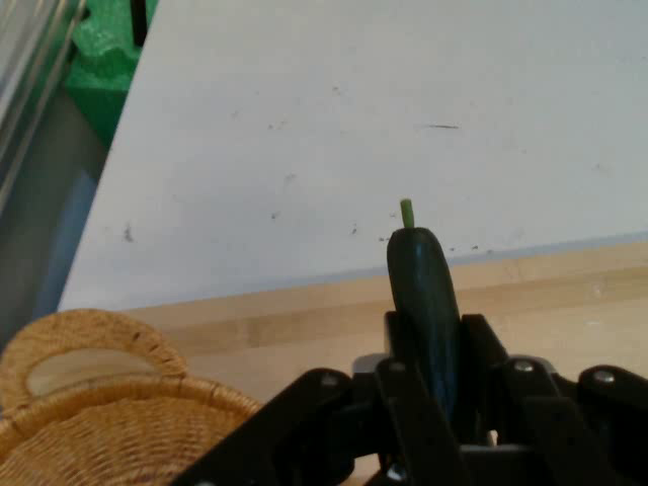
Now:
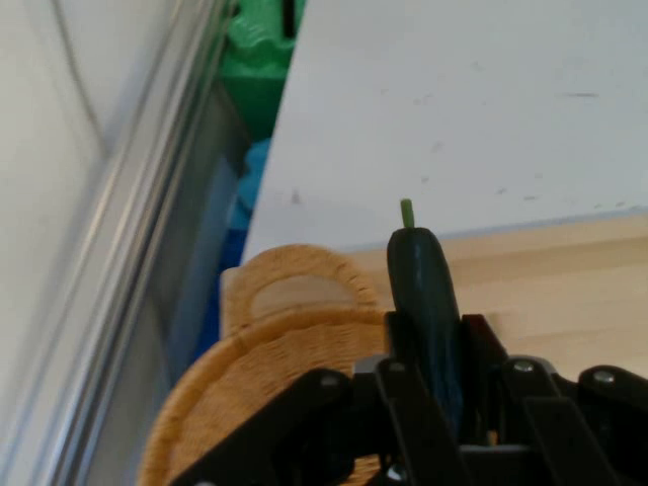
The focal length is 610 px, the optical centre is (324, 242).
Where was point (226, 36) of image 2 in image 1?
[72, 42]
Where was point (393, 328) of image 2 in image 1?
on the gripper
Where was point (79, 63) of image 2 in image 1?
out of view
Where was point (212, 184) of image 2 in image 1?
[67, 204]
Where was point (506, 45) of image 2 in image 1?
[368, 69]
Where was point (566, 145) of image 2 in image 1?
[423, 181]
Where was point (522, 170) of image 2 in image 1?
[378, 208]
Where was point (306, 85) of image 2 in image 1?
[149, 103]
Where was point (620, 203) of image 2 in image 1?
[475, 245]
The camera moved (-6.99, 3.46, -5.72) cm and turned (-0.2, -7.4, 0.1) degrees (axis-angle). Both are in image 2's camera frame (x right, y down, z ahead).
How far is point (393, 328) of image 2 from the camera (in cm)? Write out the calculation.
Match in image 1: it moves with the camera, so can't triangulate
Estimated depth ≈ 16.9 cm
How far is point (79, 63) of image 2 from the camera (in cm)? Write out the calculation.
Match in image 1: out of view, so can't triangulate
Estimated depth ≈ 65.5 cm
